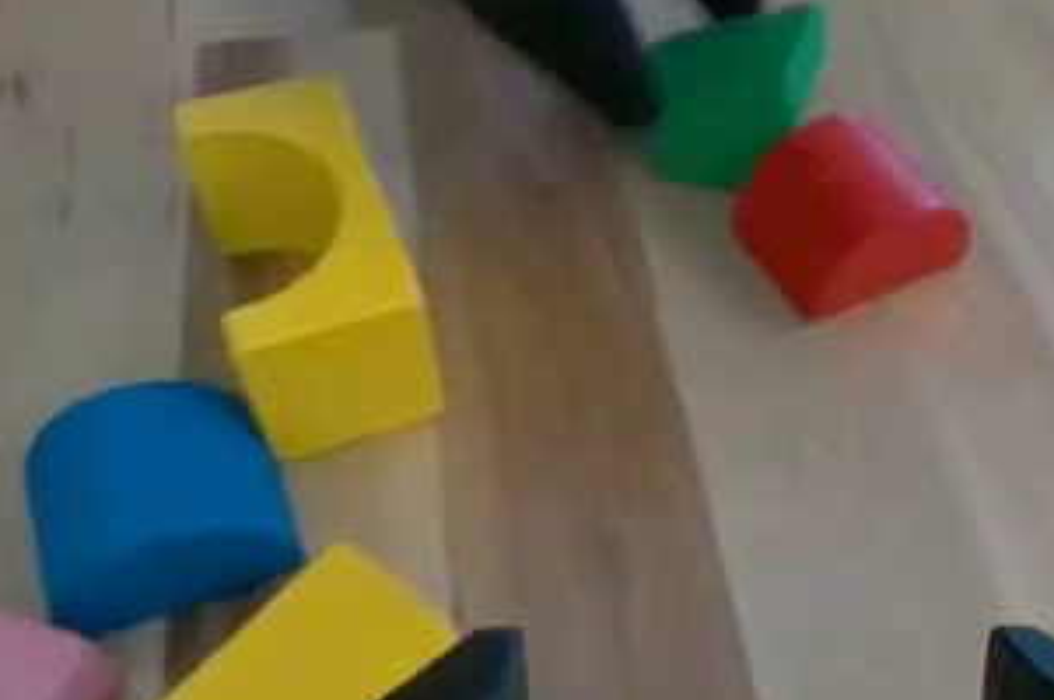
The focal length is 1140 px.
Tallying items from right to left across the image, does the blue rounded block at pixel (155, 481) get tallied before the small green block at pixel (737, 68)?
No
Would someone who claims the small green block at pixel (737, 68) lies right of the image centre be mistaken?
No
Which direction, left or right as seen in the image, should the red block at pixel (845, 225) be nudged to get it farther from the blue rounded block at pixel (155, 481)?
Right
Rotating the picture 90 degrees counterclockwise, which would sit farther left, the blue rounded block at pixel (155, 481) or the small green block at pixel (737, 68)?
The small green block
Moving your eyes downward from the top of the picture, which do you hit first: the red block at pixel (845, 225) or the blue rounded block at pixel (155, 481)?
The red block
